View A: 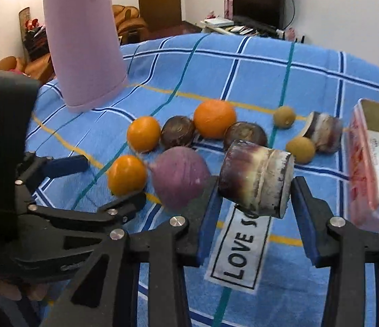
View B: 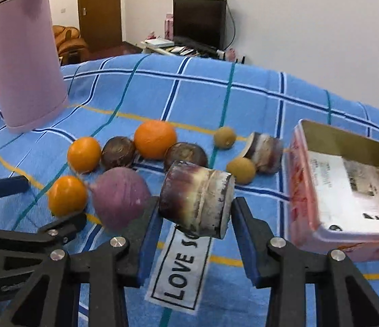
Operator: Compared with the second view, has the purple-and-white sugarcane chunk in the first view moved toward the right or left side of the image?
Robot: right
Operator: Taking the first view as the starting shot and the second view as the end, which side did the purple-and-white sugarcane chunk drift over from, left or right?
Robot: right
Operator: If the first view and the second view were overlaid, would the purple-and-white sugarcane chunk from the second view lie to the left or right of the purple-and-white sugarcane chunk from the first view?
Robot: left
